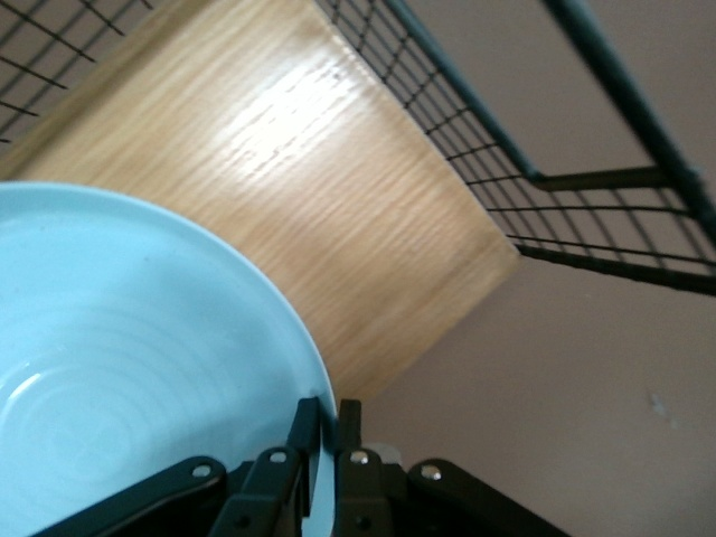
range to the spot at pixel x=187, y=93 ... 14.6 centimetres
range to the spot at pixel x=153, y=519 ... 9.5 centimetres
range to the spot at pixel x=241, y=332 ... 15.4 centimetres
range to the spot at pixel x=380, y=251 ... 16.2 centimetres
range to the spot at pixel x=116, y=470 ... 15.3 centimetres
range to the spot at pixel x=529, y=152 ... 32.5 centimetres
